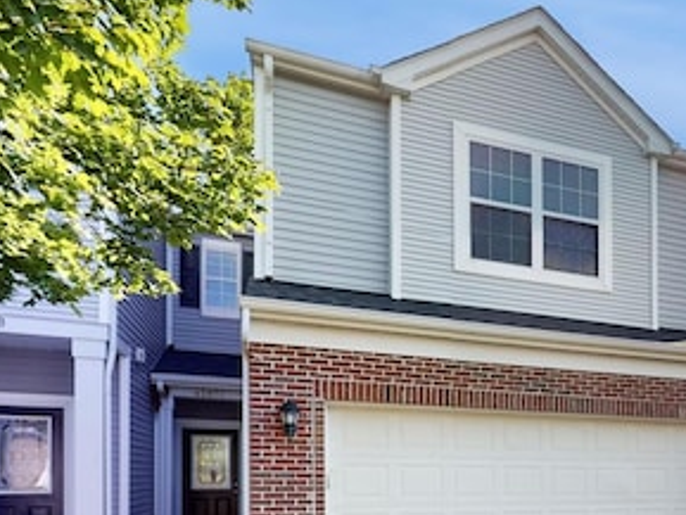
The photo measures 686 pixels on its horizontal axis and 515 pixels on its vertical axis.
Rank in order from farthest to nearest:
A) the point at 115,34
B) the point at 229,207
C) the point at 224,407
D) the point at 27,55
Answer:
the point at 224,407 → the point at 229,207 → the point at 115,34 → the point at 27,55

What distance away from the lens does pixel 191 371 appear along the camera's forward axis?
13475mm

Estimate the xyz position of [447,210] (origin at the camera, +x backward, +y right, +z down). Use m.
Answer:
(-10.18, 1.46, -0.65)

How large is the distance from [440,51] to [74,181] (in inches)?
227

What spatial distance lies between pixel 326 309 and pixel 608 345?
3.68 meters

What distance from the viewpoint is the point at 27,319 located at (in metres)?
10.8

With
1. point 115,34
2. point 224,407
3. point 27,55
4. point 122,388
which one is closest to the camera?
point 27,55

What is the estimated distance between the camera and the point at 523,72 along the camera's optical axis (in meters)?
10.9

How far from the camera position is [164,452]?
1398cm

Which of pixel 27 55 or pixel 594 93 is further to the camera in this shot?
pixel 594 93

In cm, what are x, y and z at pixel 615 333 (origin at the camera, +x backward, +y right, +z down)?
(-1022, 394, 109)

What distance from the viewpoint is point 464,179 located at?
1029 cm

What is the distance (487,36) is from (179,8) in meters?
5.67

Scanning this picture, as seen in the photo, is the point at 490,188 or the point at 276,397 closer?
the point at 276,397

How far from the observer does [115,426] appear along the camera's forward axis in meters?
11.2

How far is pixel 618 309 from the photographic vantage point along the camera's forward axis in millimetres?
10752

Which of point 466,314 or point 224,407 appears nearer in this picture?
point 466,314

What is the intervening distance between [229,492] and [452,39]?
949cm

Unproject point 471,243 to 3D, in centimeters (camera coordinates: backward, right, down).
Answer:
(-1029, 181, -20)

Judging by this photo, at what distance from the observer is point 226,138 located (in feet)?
32.6

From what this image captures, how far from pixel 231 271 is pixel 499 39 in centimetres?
702

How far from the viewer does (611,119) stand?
36.4 ft

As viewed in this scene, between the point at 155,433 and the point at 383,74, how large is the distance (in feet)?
24.9
